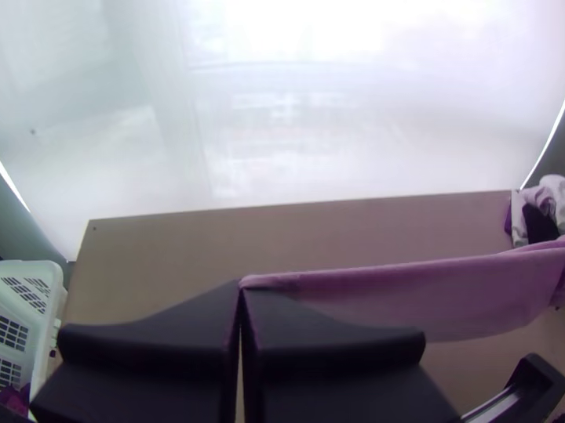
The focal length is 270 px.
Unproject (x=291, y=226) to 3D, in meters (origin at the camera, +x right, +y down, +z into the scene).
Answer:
(0.016, 0.027, 0.485)

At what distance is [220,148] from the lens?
0.582 meters

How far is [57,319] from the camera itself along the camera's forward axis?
1.029ft

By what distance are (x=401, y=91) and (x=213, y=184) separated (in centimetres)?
50.4

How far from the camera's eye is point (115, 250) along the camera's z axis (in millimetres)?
427

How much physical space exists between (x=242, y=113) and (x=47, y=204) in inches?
25.56

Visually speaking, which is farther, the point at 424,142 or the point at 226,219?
the point at 424,142

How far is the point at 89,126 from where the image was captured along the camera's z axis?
18.12 inches

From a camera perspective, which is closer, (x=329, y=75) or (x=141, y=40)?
(x=141, y=40)

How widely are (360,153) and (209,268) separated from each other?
0.447 meters

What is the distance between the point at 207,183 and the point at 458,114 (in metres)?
0.692

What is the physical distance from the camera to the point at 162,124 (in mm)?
507

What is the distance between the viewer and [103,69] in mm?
379

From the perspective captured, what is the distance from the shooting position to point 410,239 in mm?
478

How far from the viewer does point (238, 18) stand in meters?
0.371

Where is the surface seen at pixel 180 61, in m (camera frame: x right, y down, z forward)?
(-0.176, -0.277, 0.413)

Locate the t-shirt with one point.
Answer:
(423, 293)
